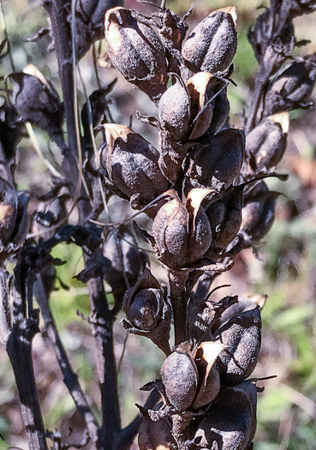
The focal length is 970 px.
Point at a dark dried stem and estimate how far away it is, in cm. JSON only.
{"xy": [66, 362], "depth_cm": 16.2}
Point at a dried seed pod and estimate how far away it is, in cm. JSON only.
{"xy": [136, 52], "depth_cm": 11.8}
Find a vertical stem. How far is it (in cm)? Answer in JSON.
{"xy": [179, 304], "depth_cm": 12.4}
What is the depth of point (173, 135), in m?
0.113
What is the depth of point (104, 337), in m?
0.158
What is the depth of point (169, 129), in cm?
11.2
